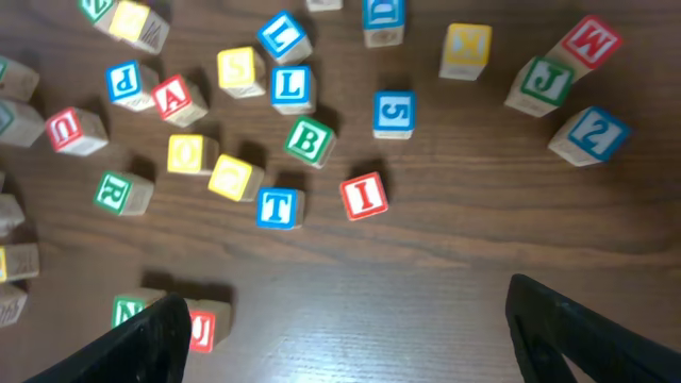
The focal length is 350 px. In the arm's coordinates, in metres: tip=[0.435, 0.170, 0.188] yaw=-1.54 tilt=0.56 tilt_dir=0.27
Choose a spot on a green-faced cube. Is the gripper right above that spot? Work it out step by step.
Green-faced cube: pixel (311, 142)
Where the gripper would land: (371, 258)
Error right in the image: about -0.044 m
Error up in the image: about 0.090 m
Image right, in the arm's axes = (cos(yaw), sin(yaw)) = (cos(-1.54), sin(-1.54)) = (0.031, -1.000)
Image up, in the arm's axes = (-sin(yaw), cos(yaw)) = (1.000, 0.031)
Move = error right * image right + error up * image up = -0.044 * (0.031, -1.000) + 0.090 * (1.000, 0.031) = (0.089, 0.047) m
Target = tip + move = (0.435, 0.170) + (0.089, 0.047) = (0.524, 0.217) m
Length of the move = sqrt(0.089^2 + 0.047^2) = 0.101 m
Lined up (within 0.02 m)? 0.101 >= 0.02, so no
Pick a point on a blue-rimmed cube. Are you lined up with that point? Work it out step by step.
Blue-rimmed cube: pixel (282, 36)
Where the gripper would land: (371, 258)
Error right in the image: about -0.069 m
Error up in the image: about 0.176 m
Image right, in the arm's axes = (cos(yaw), sin(yaw)) = (cos(-1.54), sin(-1.54)) = (0.031, -1.000)
Image up, in the arm's axes = (-sin(yaw), cos(yaw)) = (1.000, 0.031)
Move = error right * image right + error up * image up = -0.069 * (0.031, -1.000) + 0.176 * (1.000, 0.031) = (0.174, 0.074) m
Target = tip + move = (0.435, 0.170) + (0.174, 0.074) = (0.609, 0.244) m
Length of the move = sqrt(0.174^2 + 0.074^2) = 0.189 m
Lined up (within 0.02 m)? 0.189 >= 0.02, so no
